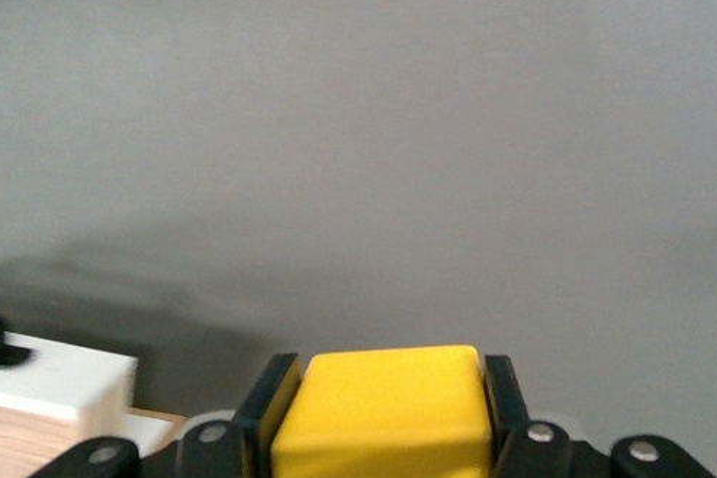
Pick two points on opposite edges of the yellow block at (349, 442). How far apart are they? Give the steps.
Actual size ≈ 4.7 cm
Endpoints: (273, 442), (489, 442)
Size in the image = 489 - 273 = 216 px
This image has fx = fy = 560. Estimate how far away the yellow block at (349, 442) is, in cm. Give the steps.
Distance = focal length · actual size / size in the image = 560 · 4.7 / 216 = 12.2 cm
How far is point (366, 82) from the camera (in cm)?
52.2
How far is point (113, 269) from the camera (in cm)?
56.4
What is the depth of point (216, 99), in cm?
52.8
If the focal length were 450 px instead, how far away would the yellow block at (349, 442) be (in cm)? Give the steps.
Distance = focal length · actual size / size in the image = 450 · 4.7 / 216 = 9.8 cm
